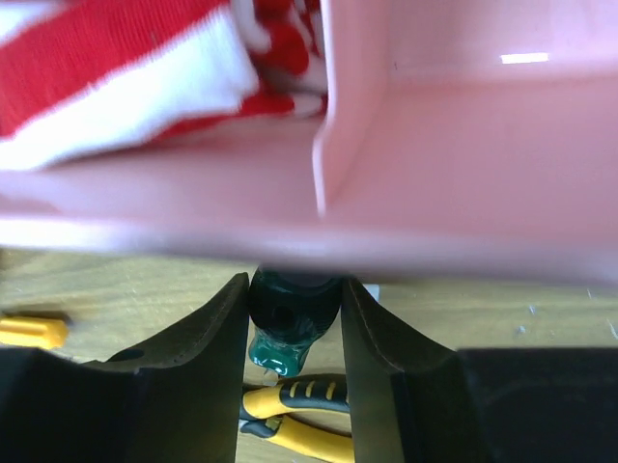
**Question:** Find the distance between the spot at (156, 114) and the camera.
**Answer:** 7.3 cm

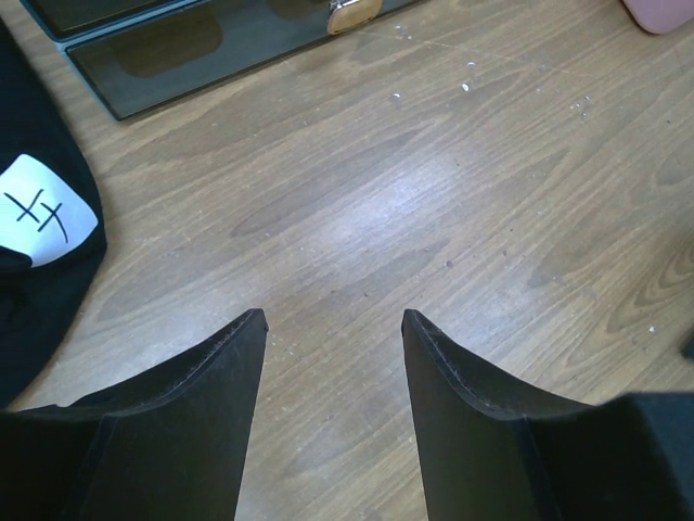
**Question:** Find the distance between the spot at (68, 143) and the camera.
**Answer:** 24.9 cm

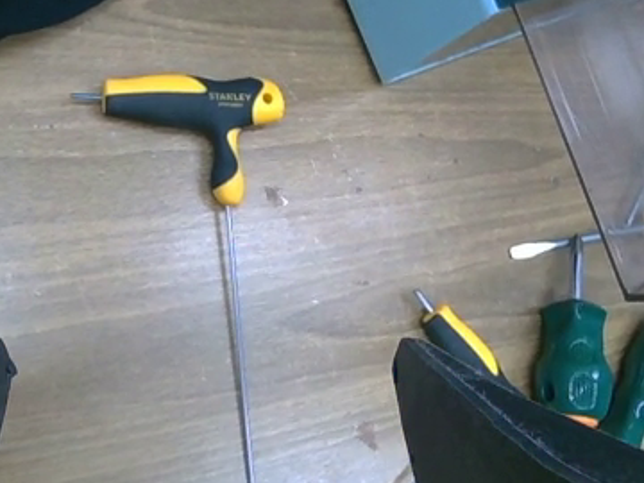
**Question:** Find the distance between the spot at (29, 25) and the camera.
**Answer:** 25.8 cm

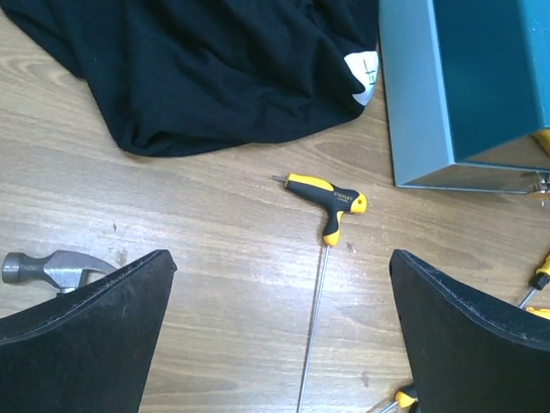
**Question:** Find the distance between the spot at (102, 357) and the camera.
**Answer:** 10.0 cm

